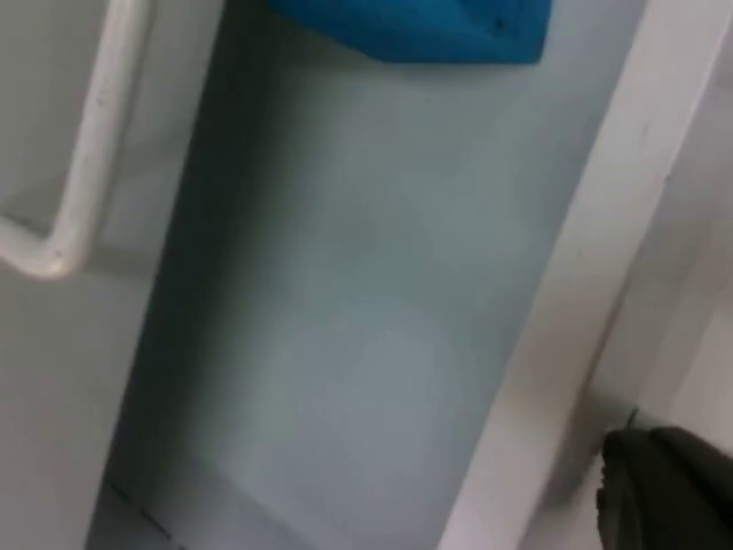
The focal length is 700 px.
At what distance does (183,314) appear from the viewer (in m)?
0.278

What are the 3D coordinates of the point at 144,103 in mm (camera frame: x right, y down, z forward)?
(-42, -34, 131)

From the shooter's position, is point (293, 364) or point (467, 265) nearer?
point (467, 265)

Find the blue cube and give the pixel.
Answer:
(411,22)

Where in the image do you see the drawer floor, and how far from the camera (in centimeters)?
(345, 344), 23.3 centimeters

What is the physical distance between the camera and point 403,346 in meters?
0.224

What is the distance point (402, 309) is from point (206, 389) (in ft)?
0.298

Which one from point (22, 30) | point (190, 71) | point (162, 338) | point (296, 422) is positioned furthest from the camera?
point (162, 338)

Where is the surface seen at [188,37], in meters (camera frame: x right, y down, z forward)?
(-0.035, -0.048, 0.135)

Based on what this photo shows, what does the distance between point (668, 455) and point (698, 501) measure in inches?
0.54

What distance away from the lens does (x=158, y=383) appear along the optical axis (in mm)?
285

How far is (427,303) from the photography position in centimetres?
22.1

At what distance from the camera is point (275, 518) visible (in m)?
0.246

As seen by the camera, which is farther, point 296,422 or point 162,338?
point 162,338

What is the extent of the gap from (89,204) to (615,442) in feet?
0.298

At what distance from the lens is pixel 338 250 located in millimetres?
234

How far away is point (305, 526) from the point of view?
239 mm

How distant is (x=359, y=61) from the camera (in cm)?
22.9

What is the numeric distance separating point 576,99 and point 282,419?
14.1 cm
